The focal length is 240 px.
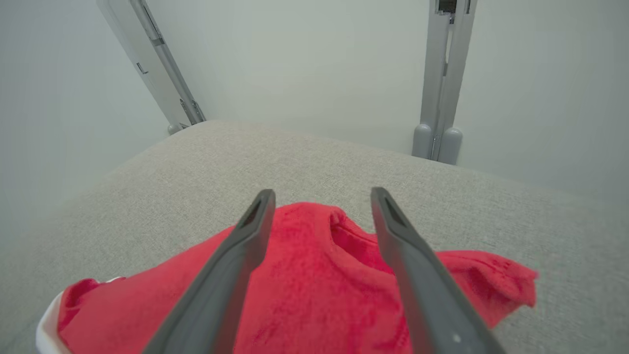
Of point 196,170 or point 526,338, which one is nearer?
point 526,338

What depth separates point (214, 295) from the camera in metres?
0.063

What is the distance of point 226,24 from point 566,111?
2.837 ft

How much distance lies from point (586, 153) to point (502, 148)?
132mm

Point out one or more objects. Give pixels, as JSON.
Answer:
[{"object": "garment", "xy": [319, 285]}]

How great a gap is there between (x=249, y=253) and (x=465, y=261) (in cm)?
11.9

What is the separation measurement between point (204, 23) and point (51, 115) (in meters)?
0.514

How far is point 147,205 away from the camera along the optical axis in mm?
324

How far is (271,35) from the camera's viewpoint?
26.52 inches

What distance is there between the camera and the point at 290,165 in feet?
1.088

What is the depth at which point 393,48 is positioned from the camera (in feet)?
1.693

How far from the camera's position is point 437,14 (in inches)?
17.25

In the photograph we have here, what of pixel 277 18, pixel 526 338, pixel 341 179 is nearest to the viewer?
pixel 526 338

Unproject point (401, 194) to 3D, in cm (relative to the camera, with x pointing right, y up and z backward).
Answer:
(9.2, -1.9, -25.5)

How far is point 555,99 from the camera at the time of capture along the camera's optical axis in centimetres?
40.8

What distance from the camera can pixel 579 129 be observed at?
411mm

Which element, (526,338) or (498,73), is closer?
(526,338)

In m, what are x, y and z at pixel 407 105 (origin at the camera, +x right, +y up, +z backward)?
(0.223, 0.170, -0.576)
